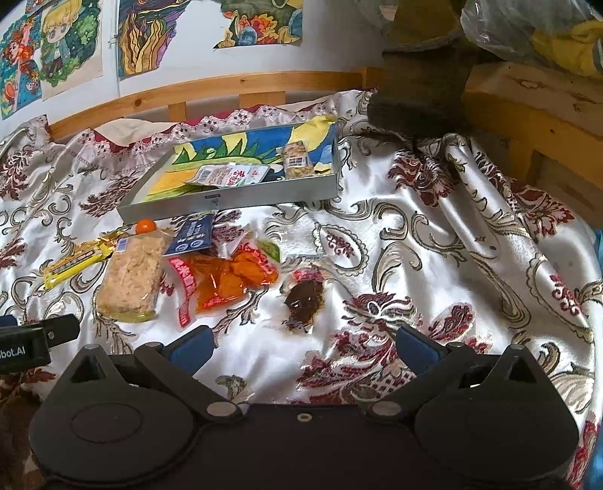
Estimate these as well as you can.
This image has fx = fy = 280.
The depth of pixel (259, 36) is 570 mm.
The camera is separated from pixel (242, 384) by 176 mm.
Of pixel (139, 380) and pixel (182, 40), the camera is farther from pixel (182, 40).
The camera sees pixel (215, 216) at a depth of 352 mm.
